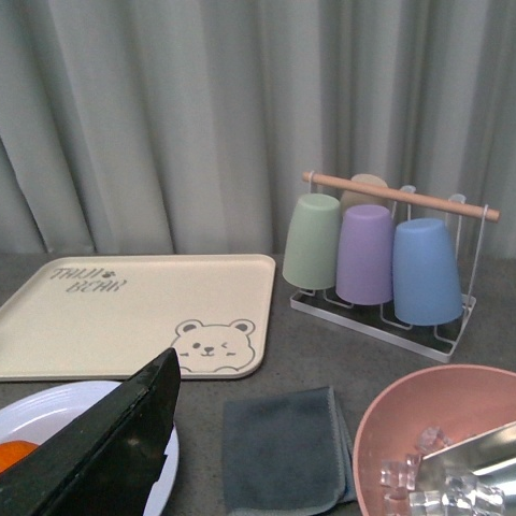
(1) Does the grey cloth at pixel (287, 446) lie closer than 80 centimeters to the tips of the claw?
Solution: Yes.
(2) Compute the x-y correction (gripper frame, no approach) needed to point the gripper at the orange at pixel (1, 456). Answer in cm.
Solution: 26.3 centimeters left, 24.1 centimeters down.
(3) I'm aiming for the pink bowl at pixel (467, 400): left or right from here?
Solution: Right.
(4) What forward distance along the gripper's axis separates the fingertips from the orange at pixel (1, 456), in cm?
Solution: About 14.4 centimeters.
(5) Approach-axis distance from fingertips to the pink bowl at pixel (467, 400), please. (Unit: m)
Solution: About 0.190 meters.
